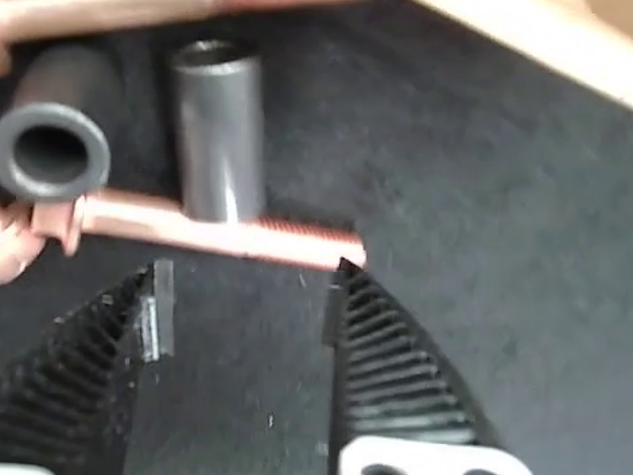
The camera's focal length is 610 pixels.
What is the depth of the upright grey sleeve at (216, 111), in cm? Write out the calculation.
Real size ≈ 4.2 cm
Edge pixels: (214, 39), (220, 221)
Size in the image = √((220 − 214)² + (221 − 39)²) = 182 px
Depth = focal length × real size ÷ size in the image = 610 × 4.2 ÷ 182 = 14.1 cm
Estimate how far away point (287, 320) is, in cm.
16.0
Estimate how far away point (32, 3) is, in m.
0.126
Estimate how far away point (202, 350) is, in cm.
16.5
